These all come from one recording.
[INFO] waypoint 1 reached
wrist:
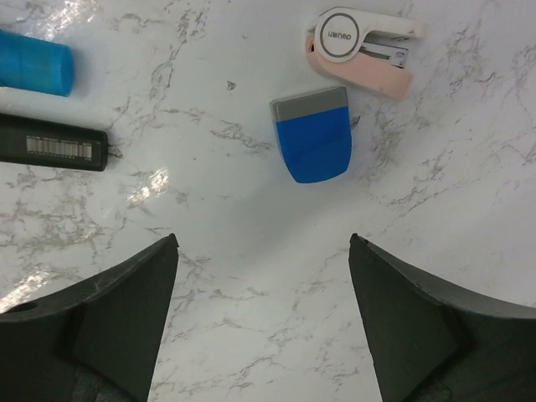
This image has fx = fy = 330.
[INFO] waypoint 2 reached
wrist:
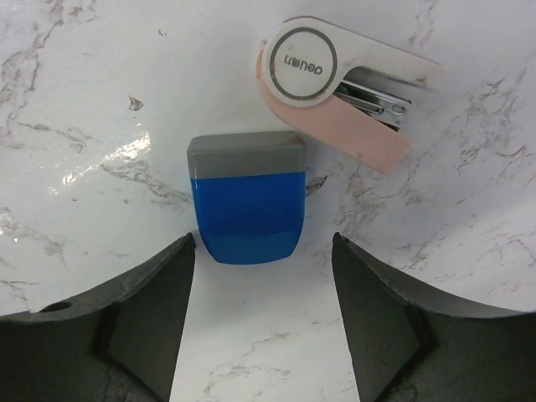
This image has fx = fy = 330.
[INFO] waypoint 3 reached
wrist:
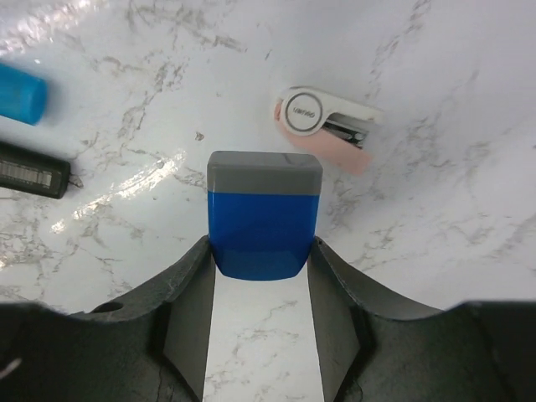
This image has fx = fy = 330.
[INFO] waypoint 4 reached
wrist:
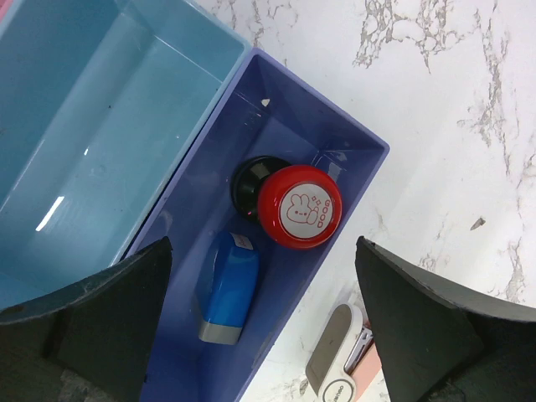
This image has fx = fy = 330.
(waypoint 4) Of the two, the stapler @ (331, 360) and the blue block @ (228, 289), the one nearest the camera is the blue block.
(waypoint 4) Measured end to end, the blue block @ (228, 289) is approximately 56mm.
